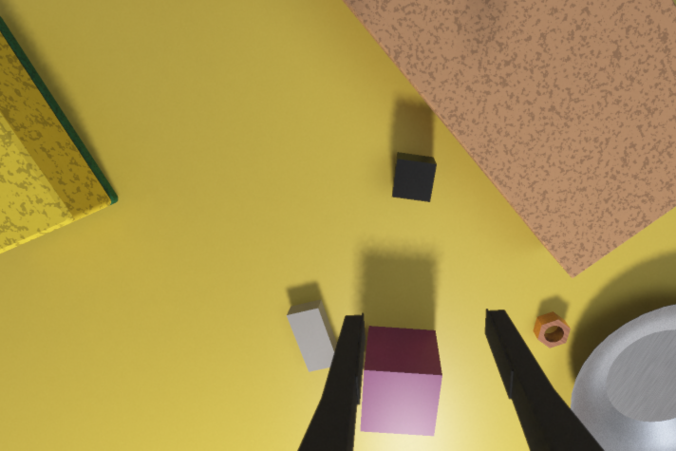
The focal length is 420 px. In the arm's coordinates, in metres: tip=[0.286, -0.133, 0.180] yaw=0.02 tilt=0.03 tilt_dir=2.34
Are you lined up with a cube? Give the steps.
Cube: at (414, 177)
Going straight down, the gripper lands at: (413, 222)
Gap right in the picture ≈ 0.001 m
Gap up in the picture ≈ 0.034 m
Picture right, in the arm's axes = (cos(yaw), sin(yaw)) = (cos(0.02), sin(0.02)) = (1.000, 0.020)
Picture up, in the arm's axes = (-sin(yaw), cos(yaw)) = (-0.020, 1.000)
Move = gap right * picture right + gap up * picture up = 0.001 * (1.000, 0.020) + 0.034 * (-0.020, 1.000) = (0.000, 0.034) m
New position = tip + move = (0.286, -0.133) + (0.000, 0.034) = (0.286, -0.099) m
Length of the move = sqrt(0.000^2 + 0.034^2) = 0.034 m
Lined up (within 0.02 m)? 0.034 >= 0.02, so no
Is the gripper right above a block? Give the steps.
Block: at (312, 334)
Going straight down, the gripper lands at: (413, 222)
Gap right in the picture ≈ -0.068 m
Gap up in the picture ≈ -0.072 m
Picture right, in the arm's axes = (cos(yaw), sin(yaw)) = (cos(0.02), sin(0.02)) = (1.000, 0.020)
Picture up, in the arm's axes = (-sin(yaw), cos(yaw)) = (-0.020, 1.000)
Move = gap right * picture right + gap up * picture up = -0.068 * (1.000, 0.020) + (-0.072) * (-0.020, 1.000) = (-0.067, -0.073) m
New position = tip + move = (0.286, -0.133) + (-0.067, -0.073) = (0.219, -0.206) m
Length of the move = sqrt((-0.067)^2 + (-0.073)^2) = 0.099 m
Lined up (within 0.02 m)? 0.099 >= 0.02, so no
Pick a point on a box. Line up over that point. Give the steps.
Box: at (569, 104)
Going straight down, the gripper lands at: (413, 222)
Gap right in the picture ≈ 0.071 m
Gap up in the picture ≈ 0.071 m
Picture right, in the arm's axes = (cos(yaw), sin(yaw)) = (cos(0.02), sin(0.02)) = (1.000, 0.020)
Picture up, in the arm's axes = (-sin(yaw), cos(yaw)) = (-0.020, 1.000)
Move = gap right * picture right + gap up * picture up = 0.071 * (1.000, 0.020) + 0.071 * (-0.020, 1.000) = (0.070, 0.072) m
New position = tip + move = (0.286, -0.133) + (0.070, 0.072) = (0.356, -0.061) m
Length of the move = sqrt(0.070^2 + 0.072^2) = 0.100 m
Lined up already (within 0.02 m)? 0.100 >= 0.02, so no
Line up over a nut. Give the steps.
Nut: at (553, 336)
Going straight down, the gripper lands at: (413, 222)
Gap right in the picture ≈ 0.092 m
Gap up in the picture ≈ -0.083 m
Picture right, in the arm's axes = (cos(yaw), sin(yaw)) = (cos(0.02), sin(0.02)) = (1.000, 0.020)
Picture up, in the arm's axes = (-sin(yaw), cos(yaw)) = (-0.020, 1.000)
Move = gap right * picture right + gap up * picture up = 0.092 * (1.000, 0.020) + (-0.083) * (-0.020, 1.000) = (0.094, -0.081) m
New position = tip + move = (0.286, -0.133) + (0.094, -0.081) = (0.380, -0.214) m
Length of the move = sqrt(0.094^2 + (-0.081)^2) = 0.124 m
Lined up already (within 0.02 m)? 0.124 >= 0.02, so no
